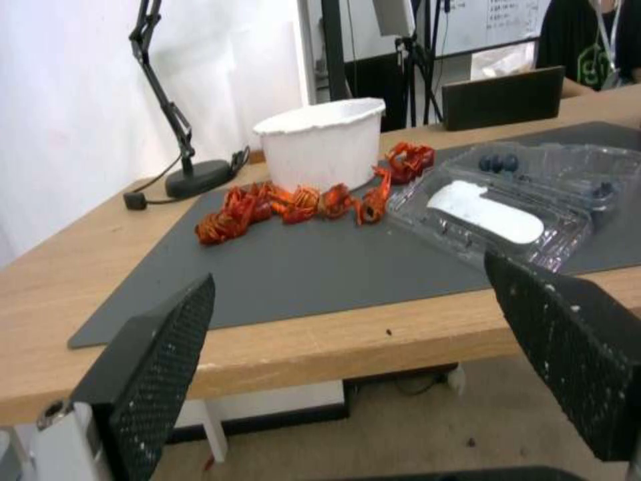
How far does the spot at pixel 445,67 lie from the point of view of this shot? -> It's 253.7 cm away.
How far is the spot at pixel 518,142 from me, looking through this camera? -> It's roughly 59.3 cm from the lens.
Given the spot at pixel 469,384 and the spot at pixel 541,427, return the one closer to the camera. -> The spot at pixel 541,427 is closer.
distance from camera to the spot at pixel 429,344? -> That's 24.7 cm.
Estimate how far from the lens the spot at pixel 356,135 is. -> About 48.2 cm from the camera.
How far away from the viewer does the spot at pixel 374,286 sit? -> Around 30.8 cm.
